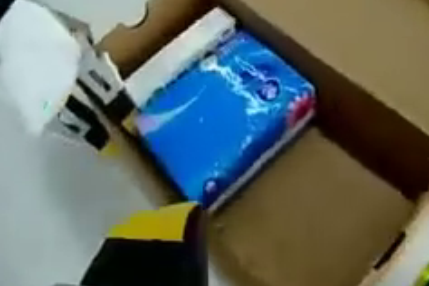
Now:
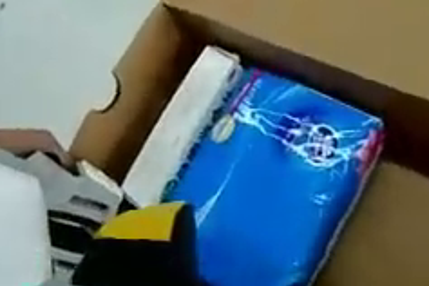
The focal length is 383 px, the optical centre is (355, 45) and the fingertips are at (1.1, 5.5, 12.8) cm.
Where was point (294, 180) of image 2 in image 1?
[240, 109]
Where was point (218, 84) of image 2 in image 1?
[215, 34]
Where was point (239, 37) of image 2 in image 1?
[241, 6]
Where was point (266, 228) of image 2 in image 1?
[209, 136]
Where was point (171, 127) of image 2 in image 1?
[172, 53]
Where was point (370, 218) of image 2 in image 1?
[289, 163]
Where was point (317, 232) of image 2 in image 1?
[244, 149]
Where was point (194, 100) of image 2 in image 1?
[195, 40]
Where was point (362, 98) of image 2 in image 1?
[306, 69]
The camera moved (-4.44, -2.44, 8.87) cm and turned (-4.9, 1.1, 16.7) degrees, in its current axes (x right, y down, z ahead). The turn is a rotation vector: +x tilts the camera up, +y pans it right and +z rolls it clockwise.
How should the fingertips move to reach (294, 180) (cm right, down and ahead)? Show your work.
Same point in image 1: (240, 109)
Lens distortion: small
Without the rotation = (240, 109) rotated by (4.9, -1.1, -16.7) degrees = (252, 107)
Shift in y = 107 - 180 = -73 px
Pixels from centre = 107 - 45 = 62 px
Depth = (focal length * move down - pixels from centre * move ahead) / shift = (383 * (-2.44) - 62 * 8.87) / (-73) = (-934.52 - 549.94) / (-73) = -1484.46 / (-73) = 20.3 cm
Right of the camera ≈ -3.4 cm
Down from the camera ≈ 7.5 cm
From the fingertips = (right, down, depth) - fingertips = (-3.4, 7.5, 20.3) - (1.1, 5.5, 12.8) = (-4.5, 2.0, 7.5) cm
Between the fingers? no
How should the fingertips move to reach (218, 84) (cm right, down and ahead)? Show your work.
Same point in image 1: (215, 34)
Lens distortion: small
Without the rotation = (215, 34) rotated by (4.9, -1.1, -16.7) degrees = (204, 44)
Shift in y = 44 - 84 = -40 px
Pixels from centre = 44 - 45 = -1 px
Depth = (focal length * move down - pixels from centre * move ahead) / shift = (383 * (-2.44) - (-1) * 8.87) / (-40) = (-934.52 - (-8.87)) / (-40) = -925.65 / (-40) = 23.1 cm
Right of the camera ≈ -8.7 cm
Down from the camera ≈ 2.5 cm
From the fingertips = (right, down, depth) - fingertips = (-8.7, 2.5, 23.1) - (1.1, 5.5, 12.8) = (-9.8, -3.0, 10.3) cm
Between the fingers? no
